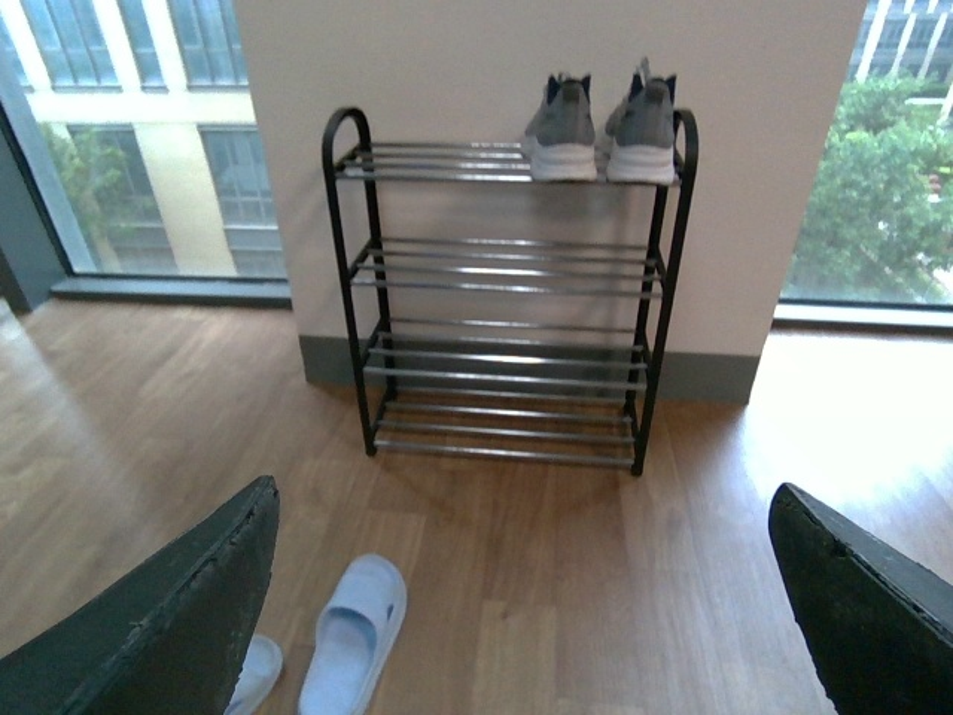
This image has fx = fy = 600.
how wide is the shoe at [560, 133], more than 5 cm? (yes/no)

Yes.

When you look at this photo, can you tell me which of the two, the shoe at [560, 133] or the rack, is positioned farther away from the camera that took it?

The rack.

How long is the shoe at [560, 133] from one end to the other?

13.4 cm.

